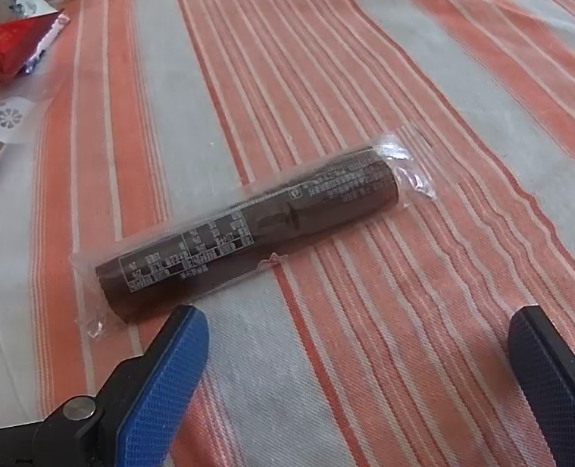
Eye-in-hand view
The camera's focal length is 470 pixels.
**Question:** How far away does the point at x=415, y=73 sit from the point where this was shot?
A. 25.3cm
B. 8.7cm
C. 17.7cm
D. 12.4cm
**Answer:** C

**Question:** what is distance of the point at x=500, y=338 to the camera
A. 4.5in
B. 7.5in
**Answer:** A

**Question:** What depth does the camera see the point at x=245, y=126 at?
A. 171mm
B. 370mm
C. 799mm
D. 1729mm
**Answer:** A

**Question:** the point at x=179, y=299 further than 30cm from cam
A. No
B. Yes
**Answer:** A

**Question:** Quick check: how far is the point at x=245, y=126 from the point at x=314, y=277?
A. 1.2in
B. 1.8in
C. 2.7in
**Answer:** C

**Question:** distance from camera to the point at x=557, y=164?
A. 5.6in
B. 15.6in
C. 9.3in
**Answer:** A

